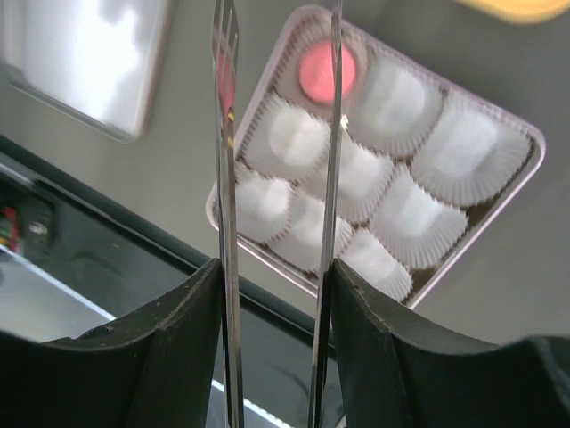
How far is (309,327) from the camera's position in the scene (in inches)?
14.65

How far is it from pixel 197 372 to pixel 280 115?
0.729 ft

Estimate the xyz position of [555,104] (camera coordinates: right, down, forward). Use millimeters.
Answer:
(190, -79, 242)

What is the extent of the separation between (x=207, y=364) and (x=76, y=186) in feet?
1.261

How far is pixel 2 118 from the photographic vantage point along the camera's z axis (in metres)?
0.407

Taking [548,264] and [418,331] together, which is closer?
[418,331]

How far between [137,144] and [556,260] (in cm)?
39.3

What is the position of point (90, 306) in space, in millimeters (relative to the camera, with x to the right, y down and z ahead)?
(-257, 118, 457)

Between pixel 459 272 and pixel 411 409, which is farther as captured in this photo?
pixel 459 272

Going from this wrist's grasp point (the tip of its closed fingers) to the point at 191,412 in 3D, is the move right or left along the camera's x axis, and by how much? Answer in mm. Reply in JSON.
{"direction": "left", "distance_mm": 21}

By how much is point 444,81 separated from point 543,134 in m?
0.093

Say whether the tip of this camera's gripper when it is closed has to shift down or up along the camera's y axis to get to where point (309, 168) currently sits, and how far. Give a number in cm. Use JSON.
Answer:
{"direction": "up", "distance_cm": 5.9}

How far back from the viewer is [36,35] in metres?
0.355

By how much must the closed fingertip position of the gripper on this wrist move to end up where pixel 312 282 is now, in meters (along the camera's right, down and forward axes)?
(0.027, 0.036, 0.149)

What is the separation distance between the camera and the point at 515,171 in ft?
0.754

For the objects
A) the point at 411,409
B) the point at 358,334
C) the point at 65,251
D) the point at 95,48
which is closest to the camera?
the point at 411,409

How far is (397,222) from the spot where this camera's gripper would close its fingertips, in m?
0.148

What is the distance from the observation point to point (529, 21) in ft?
0.761

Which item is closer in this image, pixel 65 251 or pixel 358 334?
pixel 358 334

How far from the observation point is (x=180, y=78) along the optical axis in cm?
32.3

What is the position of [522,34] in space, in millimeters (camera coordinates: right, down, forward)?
(162, -124, 235)

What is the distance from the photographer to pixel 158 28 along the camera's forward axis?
311 millimetres

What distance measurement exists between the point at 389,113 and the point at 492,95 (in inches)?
2.96

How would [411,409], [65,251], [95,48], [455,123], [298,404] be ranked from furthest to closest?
[65,251] > [298,404] > [95,48] > [455,123] > [411,409]

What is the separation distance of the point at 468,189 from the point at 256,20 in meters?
0.214

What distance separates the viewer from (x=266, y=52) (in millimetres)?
292

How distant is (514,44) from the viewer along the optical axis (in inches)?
9.39
